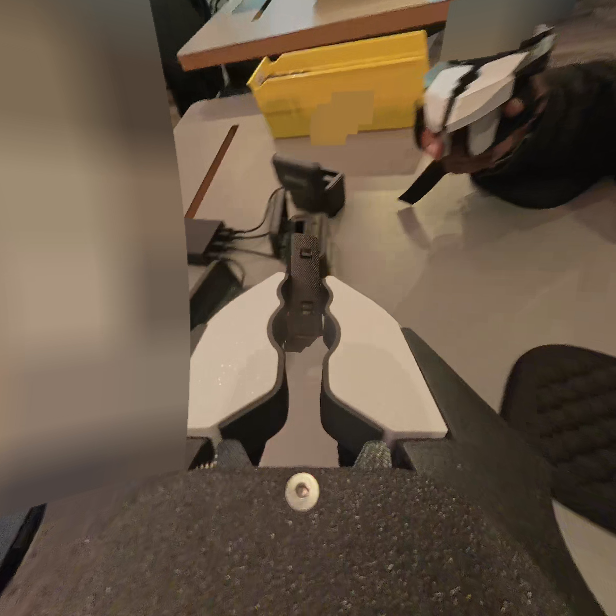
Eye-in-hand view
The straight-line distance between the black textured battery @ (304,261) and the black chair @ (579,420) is twenty-four centimetres.
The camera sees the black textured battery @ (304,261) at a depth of fourteen centimetres.
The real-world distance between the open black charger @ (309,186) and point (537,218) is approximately twenty-eight centimetres.
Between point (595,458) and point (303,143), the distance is fifty-six centimetres.
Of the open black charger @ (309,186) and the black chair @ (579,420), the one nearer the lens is the black chair.
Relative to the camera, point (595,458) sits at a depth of twenty centimetres.
